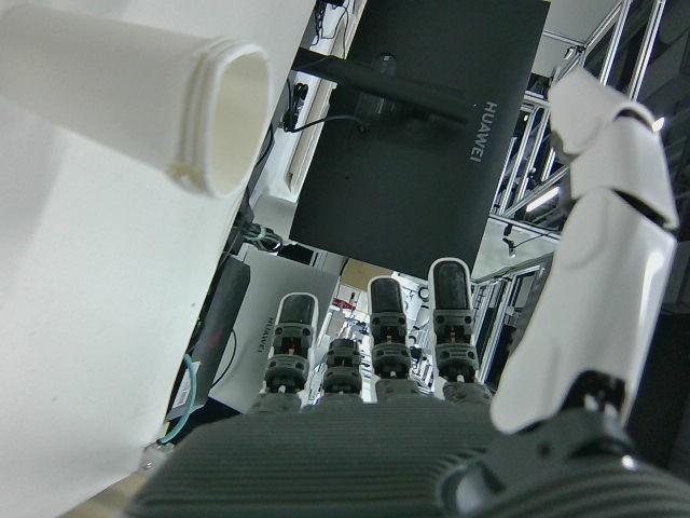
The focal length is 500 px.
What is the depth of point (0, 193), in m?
0.268
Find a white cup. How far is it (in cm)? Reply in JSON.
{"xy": [178, 101], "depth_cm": 21.0}
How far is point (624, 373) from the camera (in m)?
0.078
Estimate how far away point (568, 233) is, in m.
0.091
